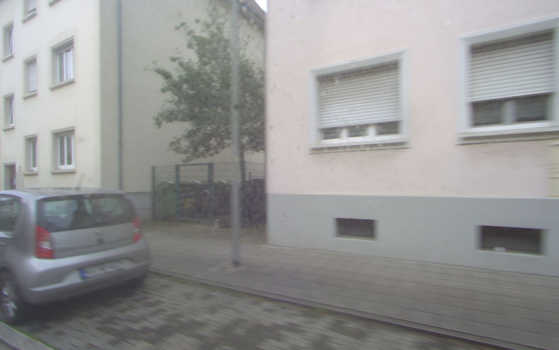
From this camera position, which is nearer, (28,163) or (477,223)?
(477,223)

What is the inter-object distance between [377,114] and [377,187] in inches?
52.1

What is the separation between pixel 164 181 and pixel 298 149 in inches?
293

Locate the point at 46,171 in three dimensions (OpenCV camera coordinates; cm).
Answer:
(-919, -11, 1213)

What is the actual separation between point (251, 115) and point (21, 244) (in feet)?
19.0

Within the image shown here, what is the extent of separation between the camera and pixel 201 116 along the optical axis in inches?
377

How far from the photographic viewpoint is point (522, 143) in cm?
474

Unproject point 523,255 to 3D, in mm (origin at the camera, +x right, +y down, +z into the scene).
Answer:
(3677, 1165, 4742)

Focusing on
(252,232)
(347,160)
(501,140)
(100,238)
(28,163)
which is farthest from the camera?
(28,163)

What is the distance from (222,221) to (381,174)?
6829 millimetres

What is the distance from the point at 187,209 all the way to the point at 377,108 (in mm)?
8004

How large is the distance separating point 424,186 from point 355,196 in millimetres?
1186

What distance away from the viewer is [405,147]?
5.55 metres

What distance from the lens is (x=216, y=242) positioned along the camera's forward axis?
7320mm

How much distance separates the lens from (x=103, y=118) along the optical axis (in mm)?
10245

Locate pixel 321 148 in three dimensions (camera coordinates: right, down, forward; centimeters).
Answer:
(84, -50, 629)

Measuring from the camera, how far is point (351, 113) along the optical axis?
6.26 metres

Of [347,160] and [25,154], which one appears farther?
[25,154]

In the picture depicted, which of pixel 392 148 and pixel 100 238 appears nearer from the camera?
pixel 100 238

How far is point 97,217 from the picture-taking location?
170 inches

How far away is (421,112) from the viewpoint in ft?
17.9

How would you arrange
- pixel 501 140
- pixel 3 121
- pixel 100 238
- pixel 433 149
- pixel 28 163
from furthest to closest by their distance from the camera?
1. pixel 3 121
2. pixel 28 163
3. pixel 433 149
4. pixel 501 140
5. pixel 100 238

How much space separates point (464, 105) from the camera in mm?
5092
